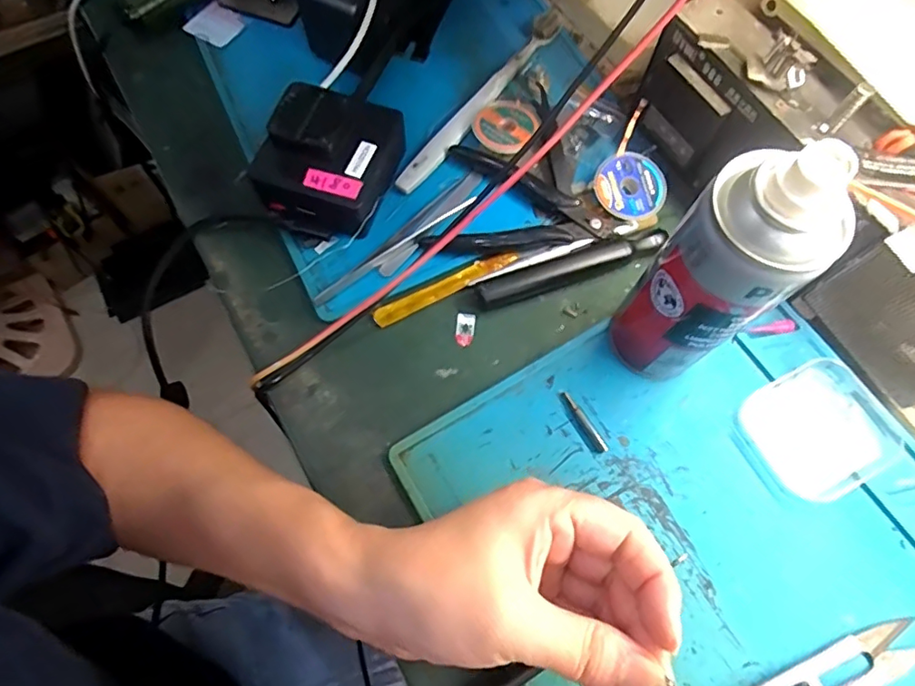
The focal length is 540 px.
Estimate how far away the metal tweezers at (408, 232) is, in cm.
33.3
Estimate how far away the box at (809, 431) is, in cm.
29.0
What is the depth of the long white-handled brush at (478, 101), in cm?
36.7
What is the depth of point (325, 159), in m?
0.304
